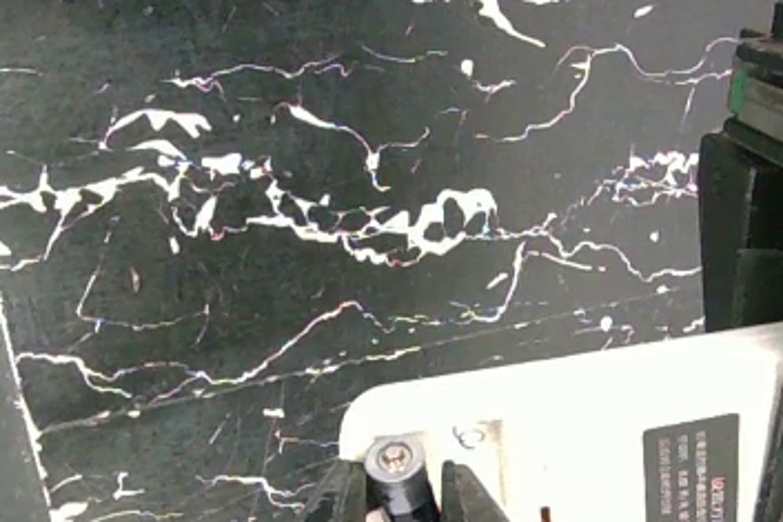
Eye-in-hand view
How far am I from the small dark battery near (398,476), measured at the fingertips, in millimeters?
9 mm
